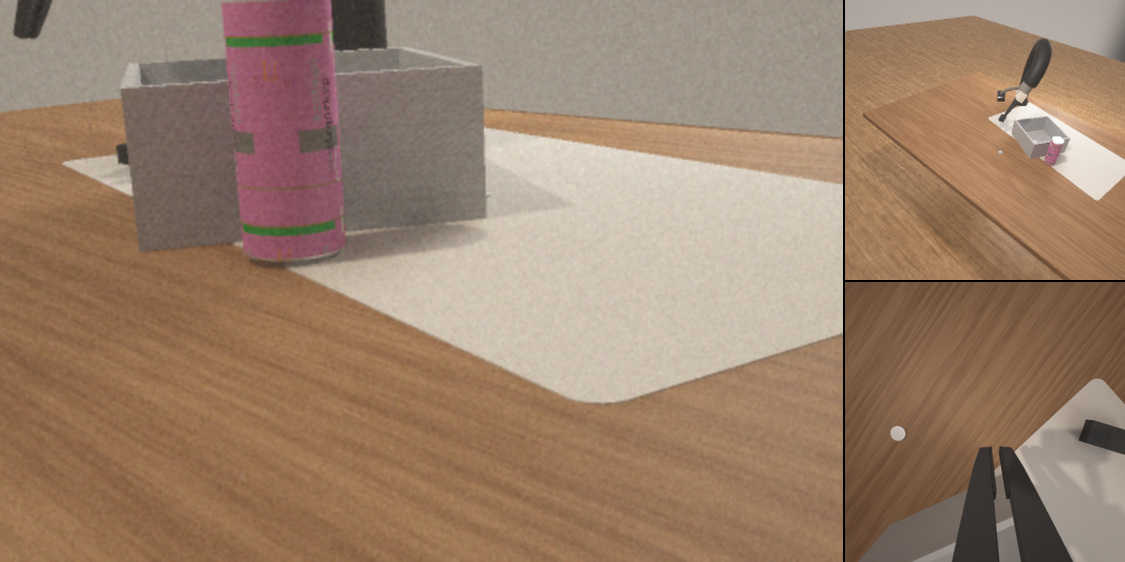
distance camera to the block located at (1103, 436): 197mm
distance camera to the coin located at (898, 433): 212mm
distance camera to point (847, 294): 199mm
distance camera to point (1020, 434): 214mm
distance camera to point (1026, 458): 216mm
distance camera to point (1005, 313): 201mm
